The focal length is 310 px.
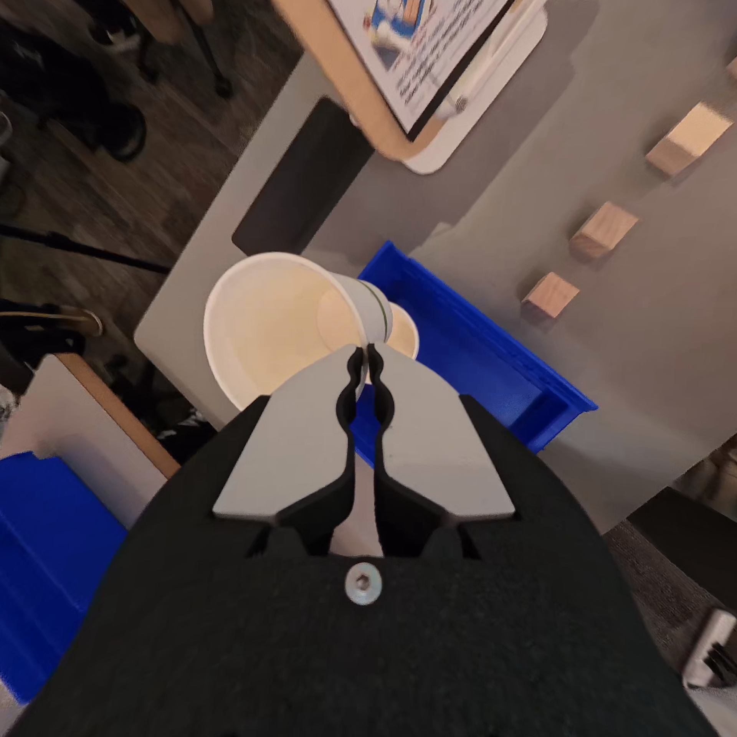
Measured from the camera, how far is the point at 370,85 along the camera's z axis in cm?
25.7

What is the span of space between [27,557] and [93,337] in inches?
55.47

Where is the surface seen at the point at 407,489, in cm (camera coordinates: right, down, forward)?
(0.8, 2.6, 6.7)

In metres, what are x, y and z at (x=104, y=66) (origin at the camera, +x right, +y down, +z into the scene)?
(-1.227, -1.402, 1.437)

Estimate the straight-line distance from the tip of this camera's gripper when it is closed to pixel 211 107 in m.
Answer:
1.74

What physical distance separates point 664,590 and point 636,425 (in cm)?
116.3

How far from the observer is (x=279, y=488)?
0.07 m

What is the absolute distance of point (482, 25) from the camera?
0.27m

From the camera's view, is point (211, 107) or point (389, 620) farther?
point (211, 107)

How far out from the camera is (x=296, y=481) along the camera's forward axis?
2.72 inches

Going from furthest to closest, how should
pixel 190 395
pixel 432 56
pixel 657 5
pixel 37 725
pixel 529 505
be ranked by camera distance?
1. pixel 190 395
2. pixel 657 5
3. pixel 432 56
4. pixel 529 505
5. pixel 37 725

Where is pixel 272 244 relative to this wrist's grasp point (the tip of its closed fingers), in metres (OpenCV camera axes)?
(-0.152, -0.188, 0.349)

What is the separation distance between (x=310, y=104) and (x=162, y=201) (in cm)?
134.6

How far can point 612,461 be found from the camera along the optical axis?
1.296 ft

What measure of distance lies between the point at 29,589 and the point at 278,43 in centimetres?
180.0

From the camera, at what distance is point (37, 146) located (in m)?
1.59

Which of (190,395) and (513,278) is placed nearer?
(513,278)

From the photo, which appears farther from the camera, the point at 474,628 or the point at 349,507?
the point at 349,507

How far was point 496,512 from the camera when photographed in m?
0.06

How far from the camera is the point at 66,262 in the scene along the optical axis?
1.60 meters

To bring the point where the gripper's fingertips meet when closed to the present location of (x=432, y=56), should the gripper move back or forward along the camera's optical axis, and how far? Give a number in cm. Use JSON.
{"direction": "forward", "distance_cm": 12.1}

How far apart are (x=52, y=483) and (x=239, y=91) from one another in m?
1.55

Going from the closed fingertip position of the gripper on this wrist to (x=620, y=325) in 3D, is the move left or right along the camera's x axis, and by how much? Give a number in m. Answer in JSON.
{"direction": "right", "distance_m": 0.313}

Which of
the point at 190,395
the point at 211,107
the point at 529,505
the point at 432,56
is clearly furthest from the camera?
the point at 211,107

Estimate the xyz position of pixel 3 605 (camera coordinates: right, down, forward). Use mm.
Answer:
(-543, 353, 460)

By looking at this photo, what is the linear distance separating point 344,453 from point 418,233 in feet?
1.39

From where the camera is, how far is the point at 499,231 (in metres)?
0.41
